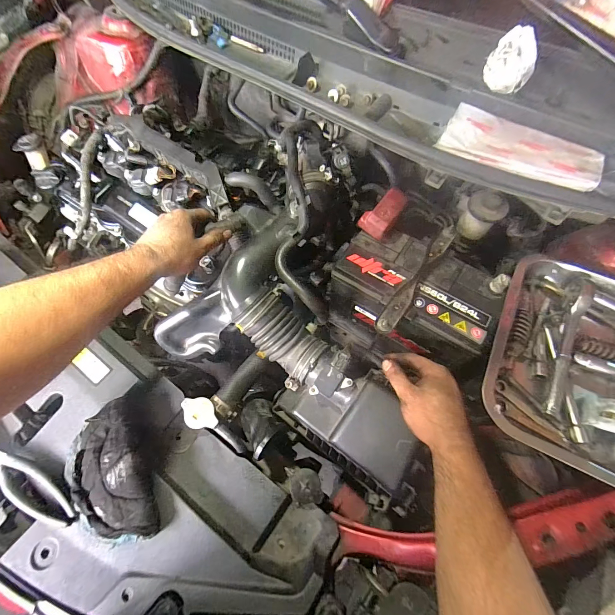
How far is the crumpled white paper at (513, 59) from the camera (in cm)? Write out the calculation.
Edges: (533, 28), (490, 90)
Physical span ~ 9.4 cm
Span in the image = sqrt((533 - 490)**2 + (90 - 28)**2) = 75 px
Focal length ~ 310 px
Distance = focal length * physical span / span in the image = 310 * 9.4 / 75 = 38.9 cm
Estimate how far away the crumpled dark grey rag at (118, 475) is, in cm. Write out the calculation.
Edges: (125, 394), (139, 537)
Physical span ~ 19.4 cm
Span in the image = sqrt((139 - 125)**2 + (537 - 394)**2) = 144 px
Distance = focal length * physical span / span in the image = 310 * 19.4 / 144 = 41.8 cm
